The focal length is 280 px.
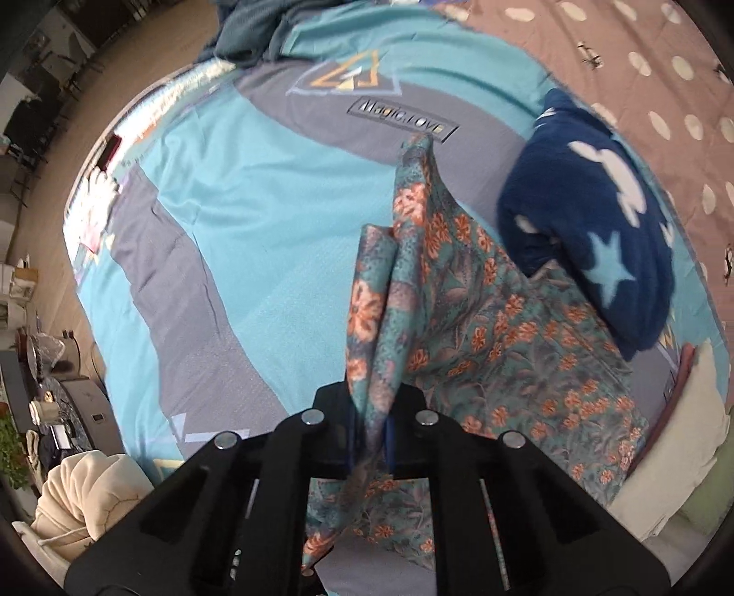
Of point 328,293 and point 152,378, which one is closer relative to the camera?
point 328,293

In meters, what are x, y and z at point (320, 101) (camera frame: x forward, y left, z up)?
(0.381, 0.077, 0.305)

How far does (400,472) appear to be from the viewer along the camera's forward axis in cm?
6.8

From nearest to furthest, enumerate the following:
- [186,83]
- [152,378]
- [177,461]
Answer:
[177,461], [152,378], [186,83]

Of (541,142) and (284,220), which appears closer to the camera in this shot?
(541,142)

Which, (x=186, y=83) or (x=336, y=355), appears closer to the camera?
(x=336, y=355)

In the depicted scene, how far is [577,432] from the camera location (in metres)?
0.196

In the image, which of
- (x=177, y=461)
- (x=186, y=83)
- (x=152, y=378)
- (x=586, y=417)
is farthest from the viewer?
(x=186, y=83)

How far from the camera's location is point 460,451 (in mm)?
63

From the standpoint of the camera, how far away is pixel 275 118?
399mm

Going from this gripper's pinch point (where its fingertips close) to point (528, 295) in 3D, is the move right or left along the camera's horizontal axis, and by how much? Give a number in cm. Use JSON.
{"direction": "right", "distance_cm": 13.5}

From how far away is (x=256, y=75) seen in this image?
42.8 cm

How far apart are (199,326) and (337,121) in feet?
1.104

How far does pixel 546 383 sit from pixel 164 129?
74.2 cm

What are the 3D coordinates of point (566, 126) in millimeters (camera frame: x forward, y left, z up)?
(201, -205, 169)

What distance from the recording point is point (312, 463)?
0.219ft

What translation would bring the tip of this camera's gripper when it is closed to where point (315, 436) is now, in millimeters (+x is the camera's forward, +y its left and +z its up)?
(-55, 17, -7)

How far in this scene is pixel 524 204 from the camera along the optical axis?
18.4 centimetres

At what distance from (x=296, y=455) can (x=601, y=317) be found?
0.832 feet

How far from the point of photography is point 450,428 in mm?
73

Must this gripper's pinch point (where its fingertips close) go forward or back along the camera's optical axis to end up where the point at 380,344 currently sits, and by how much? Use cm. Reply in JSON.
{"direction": "back", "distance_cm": 3.2}

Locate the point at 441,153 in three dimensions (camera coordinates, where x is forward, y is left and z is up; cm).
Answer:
(27.7, -8.0, 14.9)

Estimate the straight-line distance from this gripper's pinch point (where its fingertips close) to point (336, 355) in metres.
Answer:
0.111

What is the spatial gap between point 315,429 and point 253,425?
19.6cm

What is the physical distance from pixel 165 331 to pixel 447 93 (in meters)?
0.537

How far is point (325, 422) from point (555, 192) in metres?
0.206

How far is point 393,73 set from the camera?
358 mm
